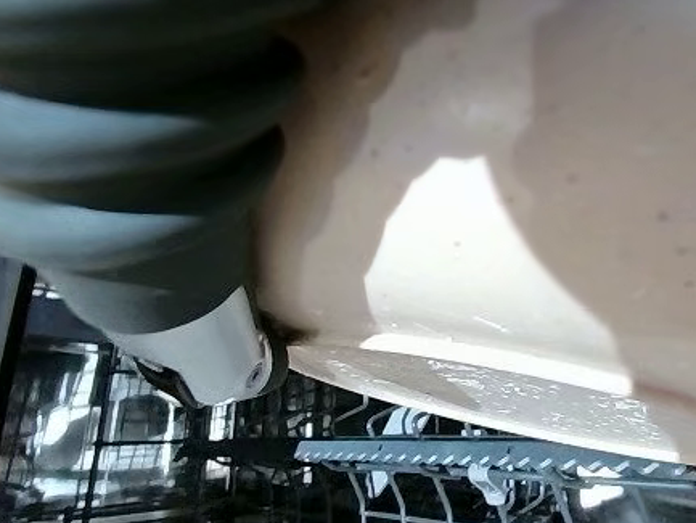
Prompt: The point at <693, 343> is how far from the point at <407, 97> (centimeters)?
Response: approximately 5.0 cm

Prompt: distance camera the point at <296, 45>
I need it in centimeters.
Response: approximately 6.8 cm

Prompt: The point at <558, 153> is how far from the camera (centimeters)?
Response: approximately 6.2 cm

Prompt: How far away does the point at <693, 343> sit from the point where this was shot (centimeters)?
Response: approximately 6.6 cm

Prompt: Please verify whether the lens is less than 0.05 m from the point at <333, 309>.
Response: no

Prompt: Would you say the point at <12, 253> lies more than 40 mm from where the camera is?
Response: yes

